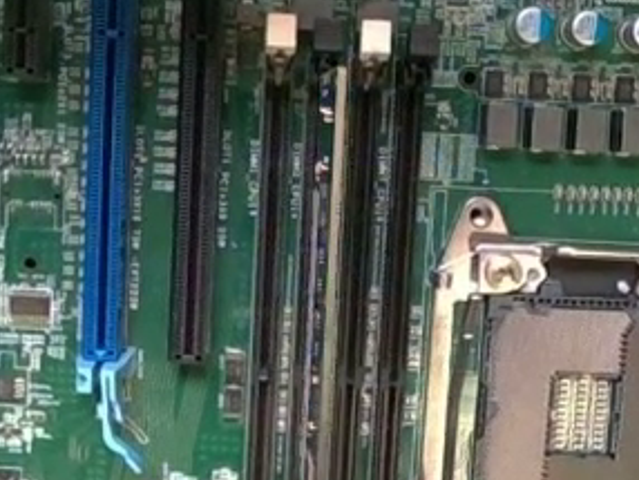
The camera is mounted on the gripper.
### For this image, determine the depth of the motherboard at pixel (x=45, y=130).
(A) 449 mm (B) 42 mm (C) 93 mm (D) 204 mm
D

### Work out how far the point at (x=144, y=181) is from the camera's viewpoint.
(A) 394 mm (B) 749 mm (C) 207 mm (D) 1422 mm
C

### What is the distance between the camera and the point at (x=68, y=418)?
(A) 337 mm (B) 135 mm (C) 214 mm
C

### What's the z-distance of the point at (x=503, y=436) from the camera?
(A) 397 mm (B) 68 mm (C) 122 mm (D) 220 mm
D

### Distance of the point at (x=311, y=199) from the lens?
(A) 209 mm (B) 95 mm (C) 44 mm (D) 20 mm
A

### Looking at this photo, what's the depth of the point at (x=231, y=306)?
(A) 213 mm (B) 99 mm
A

